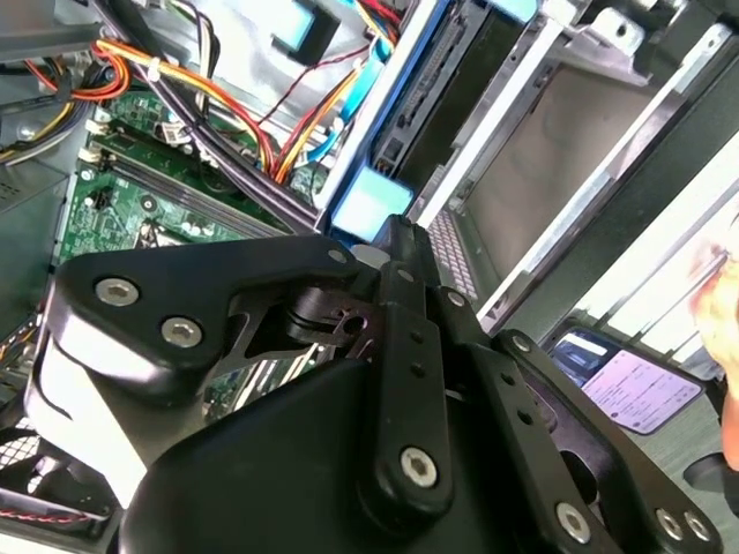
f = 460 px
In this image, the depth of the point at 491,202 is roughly 11.4 inches.
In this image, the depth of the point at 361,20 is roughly 11.0 inches.
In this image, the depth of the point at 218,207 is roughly 11.7 inches.
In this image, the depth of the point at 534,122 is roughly 10.9 inches.
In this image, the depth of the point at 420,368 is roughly 3.3 inches.
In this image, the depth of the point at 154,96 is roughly 11.4 inches.
